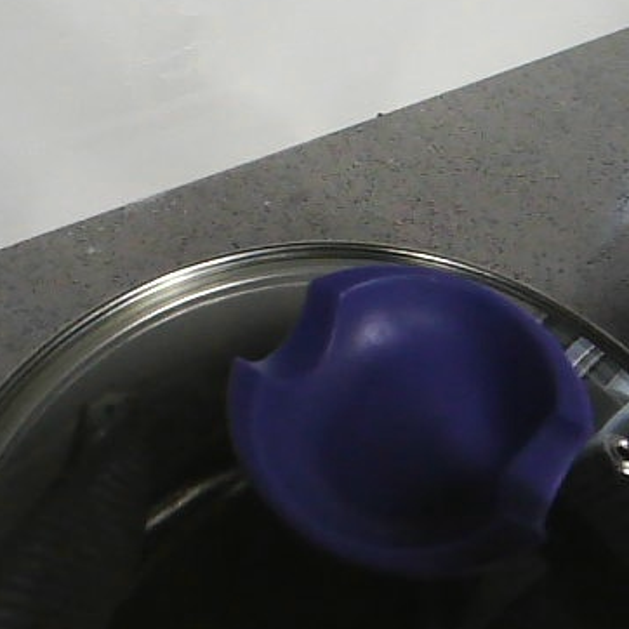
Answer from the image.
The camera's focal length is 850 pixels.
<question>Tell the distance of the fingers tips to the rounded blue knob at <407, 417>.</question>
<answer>Around 1.1 in, I'd say.</answer>
